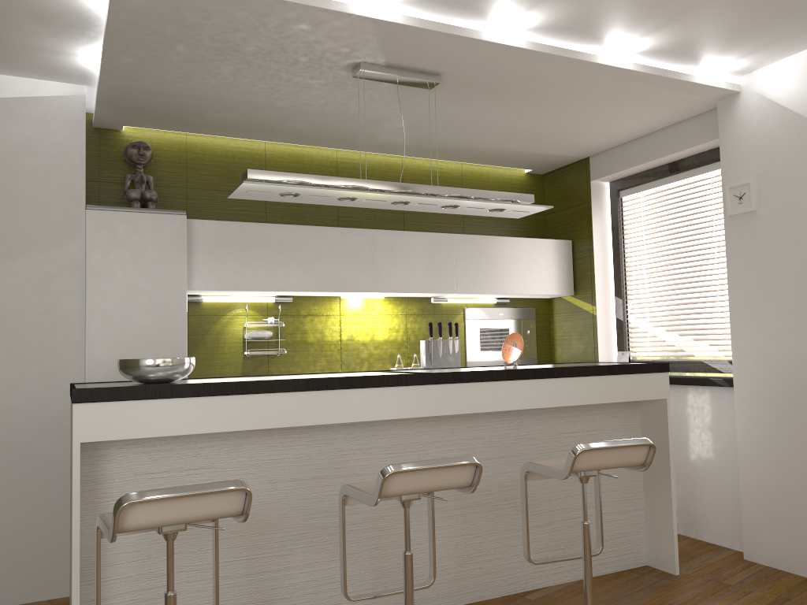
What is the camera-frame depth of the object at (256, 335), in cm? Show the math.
Opposite edges: (244, 335), (272, 335)
Actual span parallel to the image plane ≈ 18.4 cm
Apparent span = 272 − 244 = 28 px
Focal length ≈ 700 px
Distance = focal length × actual span ÷ apparent span = 700 × 18.4 ÷ 28 = 460.0 cm
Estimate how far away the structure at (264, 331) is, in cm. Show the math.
Opposite edges: (278, 304), (278, 356)
Actual span parallel to the image plane ≈ 34.1 cm
Apparent span = 356 − 304 = 52 px
Distance = focal length × actual span ÷ apparent span = 700 × 34.1 ÷ 52 = 459.0 cm
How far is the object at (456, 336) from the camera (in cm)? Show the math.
Opposite edges: (456, 322), (457, 353)
Actual span parallel to the image plane ≈ 22.6 cm
Apparent span = √((457 − 456)² + (353 − 322)²) = 31 px
Distance = focal length × actual span ÷ apparent span = 700 × 22.6 ÷ 31 = 510.3 cm
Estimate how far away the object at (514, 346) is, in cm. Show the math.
Opposite edges: (512, 332), (512, 363)
Actual span parallel to the image plane ≈ 17.6 cm
Apparent span = 363 − 332 = 31 px
Distance = focal length × actual span ÷ apparent span = 700 × 17.6 ÷ 31 = 397.4 cm
